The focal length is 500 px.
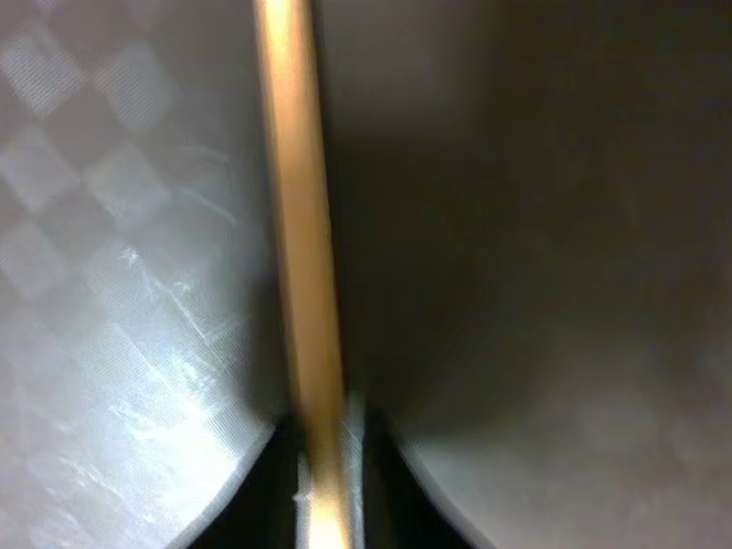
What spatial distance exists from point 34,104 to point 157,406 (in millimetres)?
61

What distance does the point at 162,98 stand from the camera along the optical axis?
0.269ft

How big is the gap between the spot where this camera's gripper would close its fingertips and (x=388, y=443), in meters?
0.02

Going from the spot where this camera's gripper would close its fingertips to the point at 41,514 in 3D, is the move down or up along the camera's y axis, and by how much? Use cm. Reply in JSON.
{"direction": "down", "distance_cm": 1.9}

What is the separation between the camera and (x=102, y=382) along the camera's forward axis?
0.09 m

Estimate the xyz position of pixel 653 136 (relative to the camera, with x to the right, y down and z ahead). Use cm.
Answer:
(4.7, -2.3, 8.6)

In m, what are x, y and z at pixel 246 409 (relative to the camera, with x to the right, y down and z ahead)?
(-0.024, 0.027, 0.096)

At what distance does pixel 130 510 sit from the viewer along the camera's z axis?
102mm

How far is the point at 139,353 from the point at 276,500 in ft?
0.15

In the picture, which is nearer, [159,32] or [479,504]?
[159,32]

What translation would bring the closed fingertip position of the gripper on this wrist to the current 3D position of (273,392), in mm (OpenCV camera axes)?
(-9, -11, 1)

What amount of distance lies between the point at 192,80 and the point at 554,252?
6.9cm

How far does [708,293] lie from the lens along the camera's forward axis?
9.3 centimetres

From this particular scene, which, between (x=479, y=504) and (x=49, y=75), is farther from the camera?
(x=479, y=504)

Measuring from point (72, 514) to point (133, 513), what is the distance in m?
0.01

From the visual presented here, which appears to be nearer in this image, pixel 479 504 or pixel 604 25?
pixel 604 25

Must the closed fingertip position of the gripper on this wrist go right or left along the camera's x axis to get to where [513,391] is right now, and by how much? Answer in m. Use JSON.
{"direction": "right", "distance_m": 0.037}

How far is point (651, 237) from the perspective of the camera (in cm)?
9.0

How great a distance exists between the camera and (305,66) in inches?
3.12

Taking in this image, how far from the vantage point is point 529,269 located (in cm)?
9.1

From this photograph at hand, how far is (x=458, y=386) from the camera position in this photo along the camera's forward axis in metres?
0.10

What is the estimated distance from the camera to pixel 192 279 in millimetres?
89

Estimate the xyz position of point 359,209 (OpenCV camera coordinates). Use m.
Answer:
(-0.001, -0.011, 0.087)
